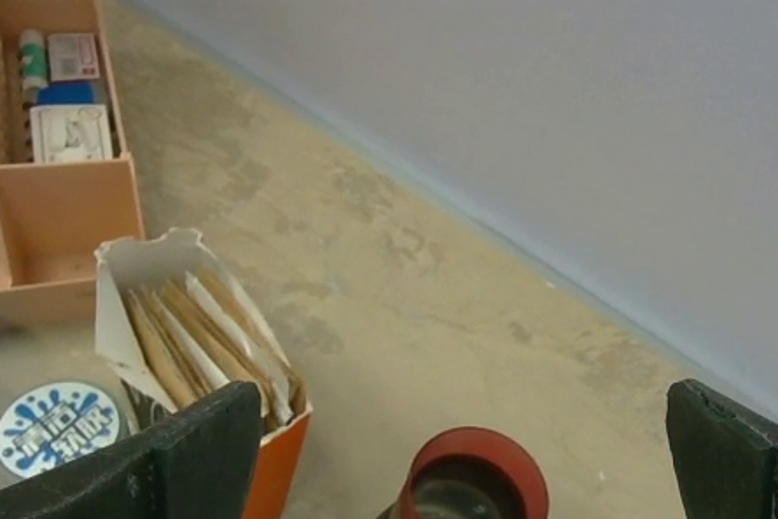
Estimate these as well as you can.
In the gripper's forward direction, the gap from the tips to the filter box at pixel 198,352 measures 0.127 m.
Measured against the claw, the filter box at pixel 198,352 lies left.
